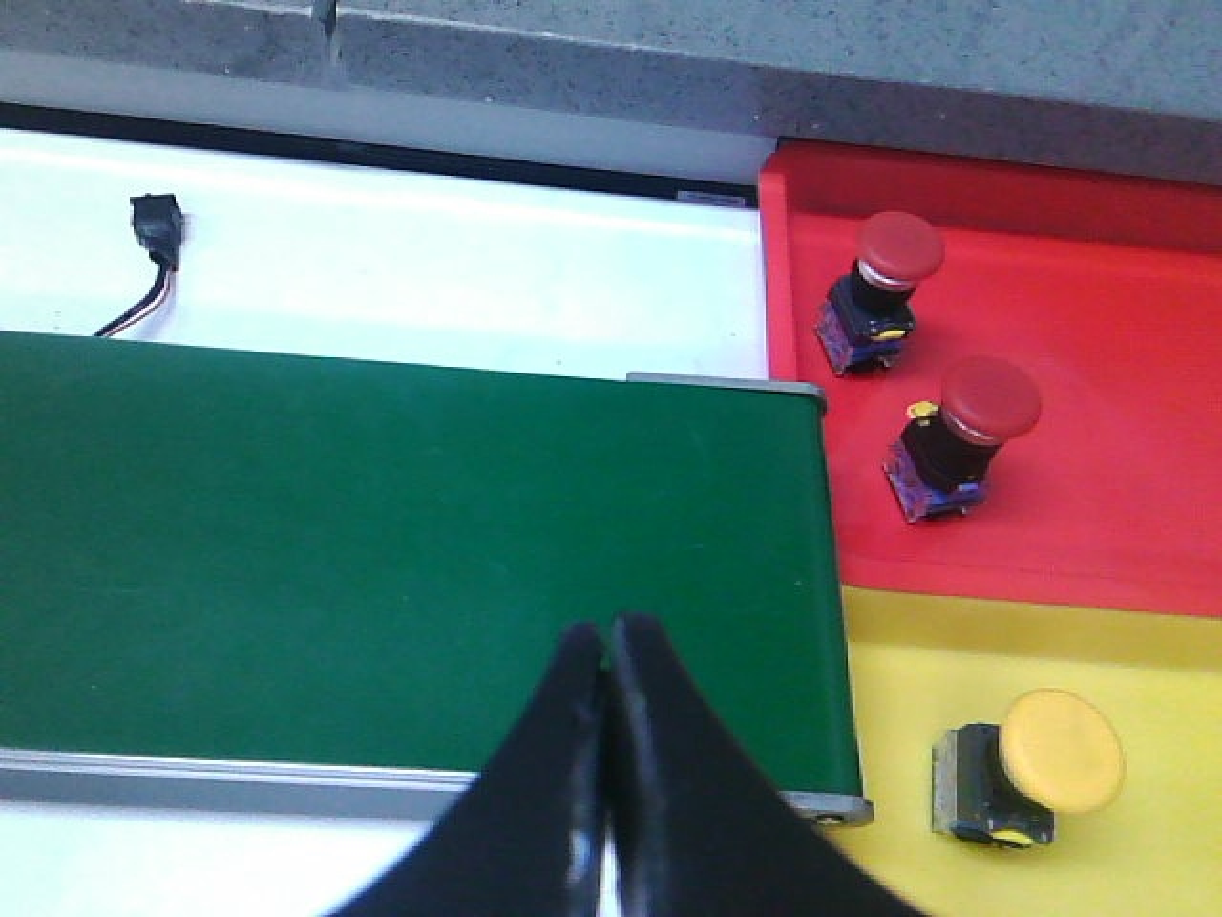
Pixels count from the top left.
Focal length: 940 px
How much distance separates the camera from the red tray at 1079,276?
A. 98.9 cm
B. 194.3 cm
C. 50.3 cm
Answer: C.
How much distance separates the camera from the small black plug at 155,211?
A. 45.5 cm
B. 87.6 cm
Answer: A.
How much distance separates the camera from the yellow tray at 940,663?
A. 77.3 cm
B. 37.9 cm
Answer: B.
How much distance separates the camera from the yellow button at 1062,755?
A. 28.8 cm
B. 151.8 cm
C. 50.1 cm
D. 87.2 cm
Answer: A.
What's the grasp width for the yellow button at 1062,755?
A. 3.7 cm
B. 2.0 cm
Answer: A.
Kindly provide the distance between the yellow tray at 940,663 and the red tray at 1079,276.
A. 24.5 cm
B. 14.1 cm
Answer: A.
